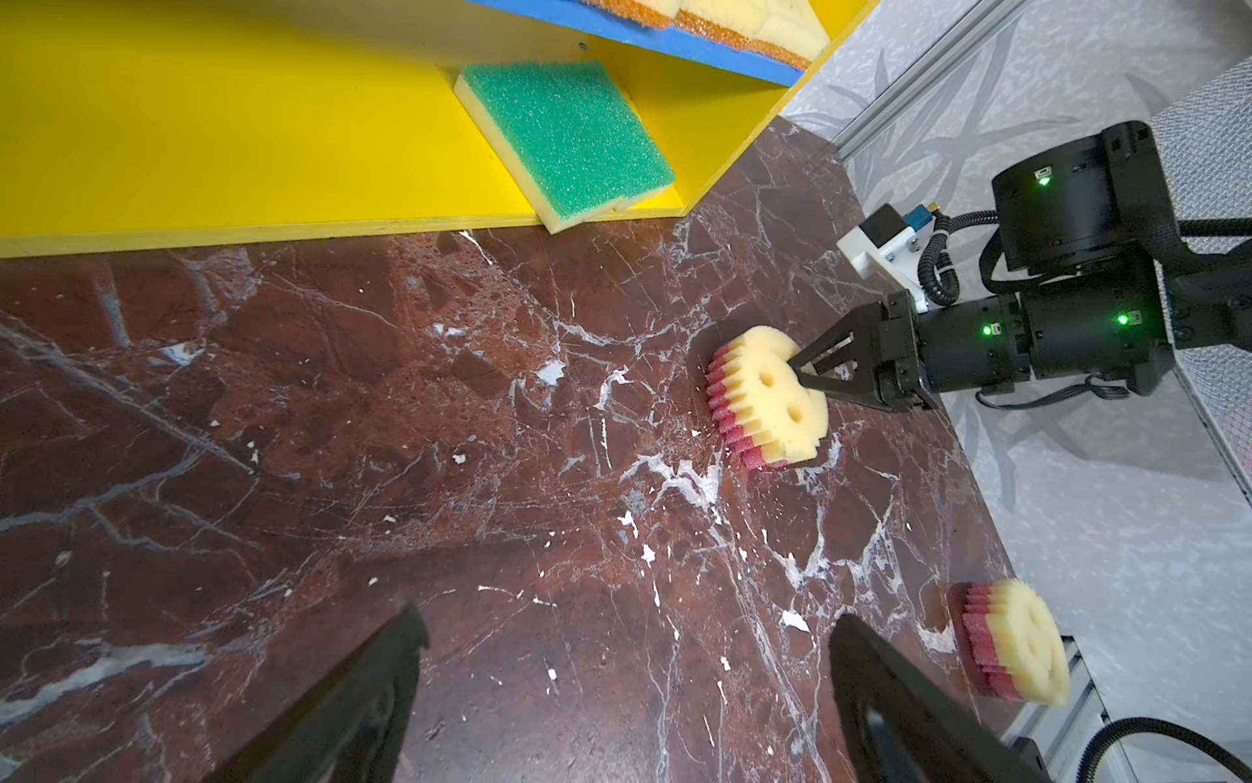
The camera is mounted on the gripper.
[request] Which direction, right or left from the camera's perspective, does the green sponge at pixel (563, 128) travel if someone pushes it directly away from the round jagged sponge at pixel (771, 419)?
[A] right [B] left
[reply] B
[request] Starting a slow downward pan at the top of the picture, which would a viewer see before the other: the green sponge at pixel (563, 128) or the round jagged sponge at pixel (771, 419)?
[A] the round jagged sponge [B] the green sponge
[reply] B
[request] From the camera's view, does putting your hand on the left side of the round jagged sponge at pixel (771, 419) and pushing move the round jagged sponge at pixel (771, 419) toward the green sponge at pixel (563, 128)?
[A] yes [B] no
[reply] B
